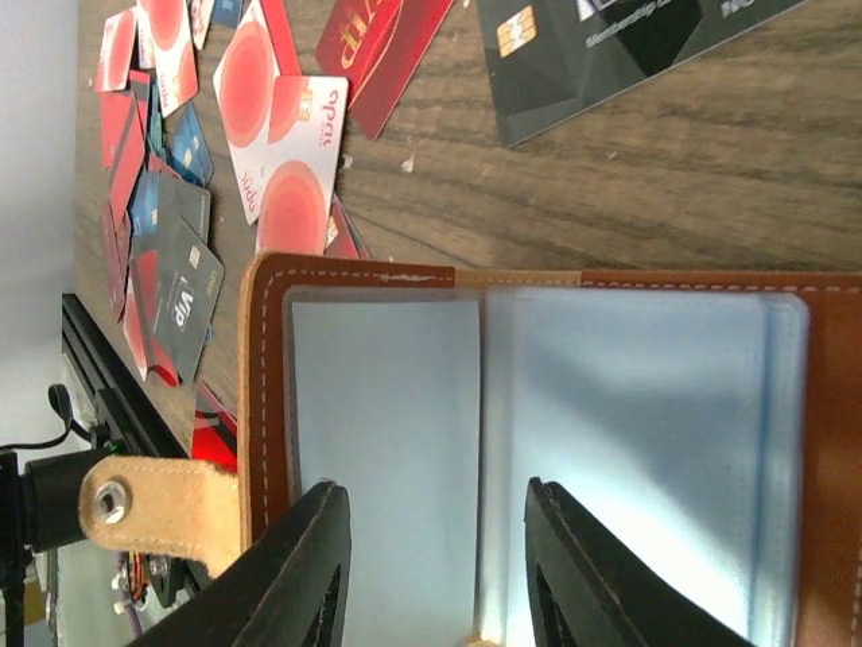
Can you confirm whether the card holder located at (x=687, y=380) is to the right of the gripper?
yes
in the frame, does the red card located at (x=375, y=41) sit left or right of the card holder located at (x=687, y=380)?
left
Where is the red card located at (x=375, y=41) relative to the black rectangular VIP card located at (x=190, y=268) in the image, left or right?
right
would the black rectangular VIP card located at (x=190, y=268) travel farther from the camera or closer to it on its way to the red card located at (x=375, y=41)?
closer
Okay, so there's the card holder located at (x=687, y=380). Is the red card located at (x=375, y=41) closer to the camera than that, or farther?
farther
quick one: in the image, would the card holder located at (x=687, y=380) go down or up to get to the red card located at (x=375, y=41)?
up
